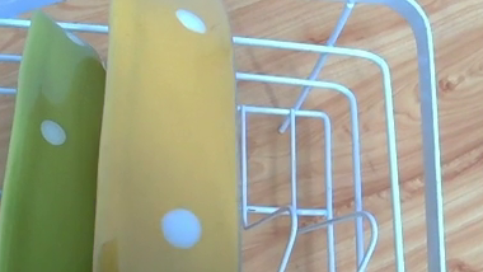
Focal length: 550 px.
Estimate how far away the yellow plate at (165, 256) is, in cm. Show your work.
Physical size ≈ 2.4 cm
Opposite edges: (95, 235), (238, 235)
Apparent size = 238 - 95 = 143 px
Distance = focal length · physical size / apparent size = 550 · 2.4 / 143 = 9.2 cm
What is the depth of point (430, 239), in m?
0.221
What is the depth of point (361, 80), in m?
0.365
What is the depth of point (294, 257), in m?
0.330
